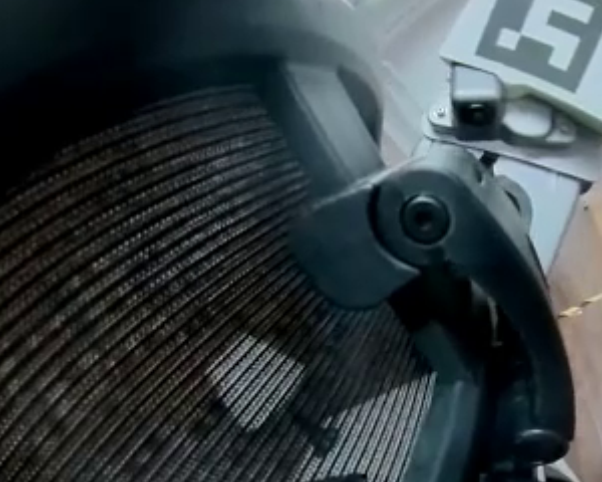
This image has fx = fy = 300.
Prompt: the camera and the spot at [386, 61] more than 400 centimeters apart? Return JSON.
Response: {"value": false}

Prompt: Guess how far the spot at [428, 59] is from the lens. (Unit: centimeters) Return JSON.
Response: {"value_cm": 272.3}

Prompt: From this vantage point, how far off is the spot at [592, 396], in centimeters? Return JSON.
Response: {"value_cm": 67.9}

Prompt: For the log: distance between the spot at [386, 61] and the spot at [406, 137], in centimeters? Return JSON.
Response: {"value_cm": 79.4}

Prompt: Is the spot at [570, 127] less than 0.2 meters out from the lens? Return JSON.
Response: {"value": true}

